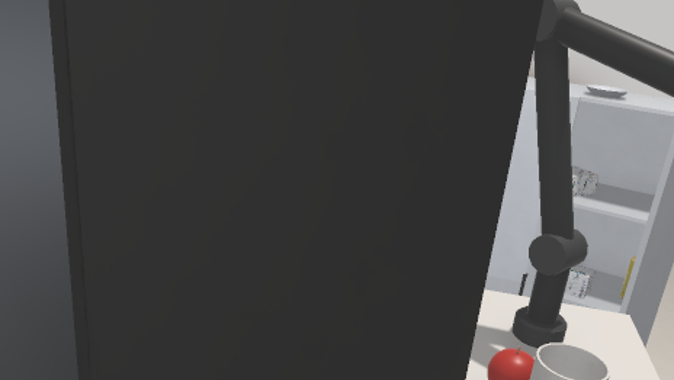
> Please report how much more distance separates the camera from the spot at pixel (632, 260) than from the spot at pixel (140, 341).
About 57.6 inches
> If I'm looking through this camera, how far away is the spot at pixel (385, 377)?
About 22.3 inches
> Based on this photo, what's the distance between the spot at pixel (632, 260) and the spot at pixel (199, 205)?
About 69.6 inches
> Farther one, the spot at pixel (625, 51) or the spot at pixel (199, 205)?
The spot at pixel (625, 51)
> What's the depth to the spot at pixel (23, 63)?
About 12.8 inches
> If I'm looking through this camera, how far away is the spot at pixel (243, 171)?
About 15.2 inches
